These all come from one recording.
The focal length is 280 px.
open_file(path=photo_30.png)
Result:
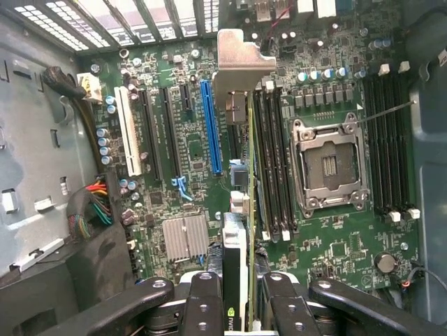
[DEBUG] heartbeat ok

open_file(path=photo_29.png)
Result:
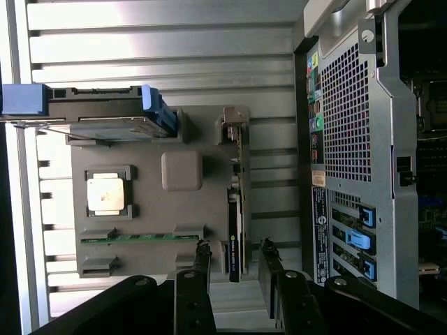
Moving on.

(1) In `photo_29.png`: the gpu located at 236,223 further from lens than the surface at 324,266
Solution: No.
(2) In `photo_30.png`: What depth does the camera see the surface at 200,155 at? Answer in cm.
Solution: 28.1cm.
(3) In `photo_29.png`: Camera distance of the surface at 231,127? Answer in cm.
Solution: 26.4cm.
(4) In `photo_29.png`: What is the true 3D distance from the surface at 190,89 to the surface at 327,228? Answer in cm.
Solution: 23.9cm.
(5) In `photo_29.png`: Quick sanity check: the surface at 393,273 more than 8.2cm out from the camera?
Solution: Yes.
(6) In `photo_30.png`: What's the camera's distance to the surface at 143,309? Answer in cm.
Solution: 8.7cm.
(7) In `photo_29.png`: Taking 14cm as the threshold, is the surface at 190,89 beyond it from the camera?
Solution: Yes.
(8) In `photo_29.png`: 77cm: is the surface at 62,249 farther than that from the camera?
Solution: No.
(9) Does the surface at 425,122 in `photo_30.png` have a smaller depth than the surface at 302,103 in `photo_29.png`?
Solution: Yes.
